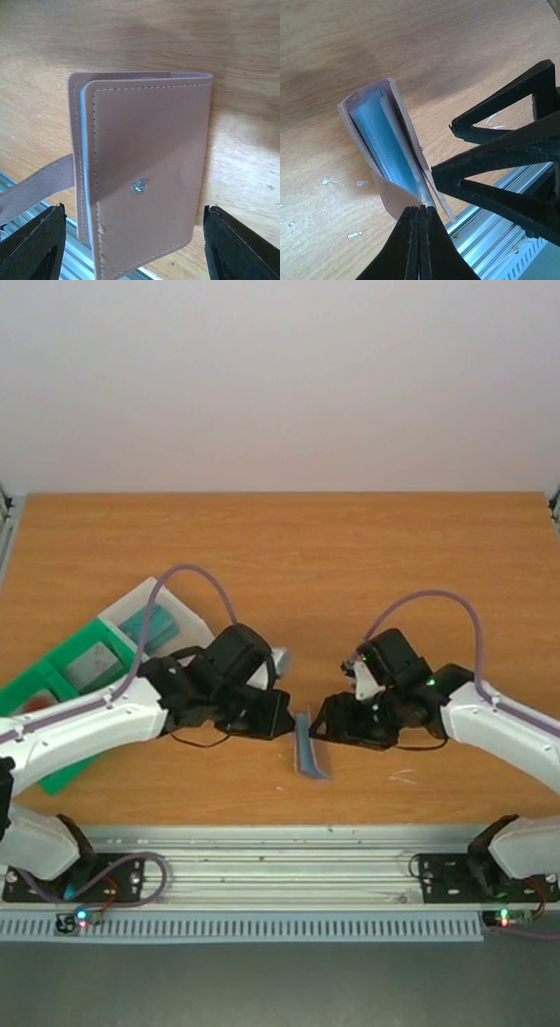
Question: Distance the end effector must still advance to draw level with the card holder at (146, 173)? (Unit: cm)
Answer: approx. 2.6 centimeters

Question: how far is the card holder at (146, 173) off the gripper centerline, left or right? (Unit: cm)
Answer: right by 0.6 centimeters

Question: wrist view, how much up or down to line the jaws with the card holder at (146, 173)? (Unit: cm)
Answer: up by 0.4 centimeters

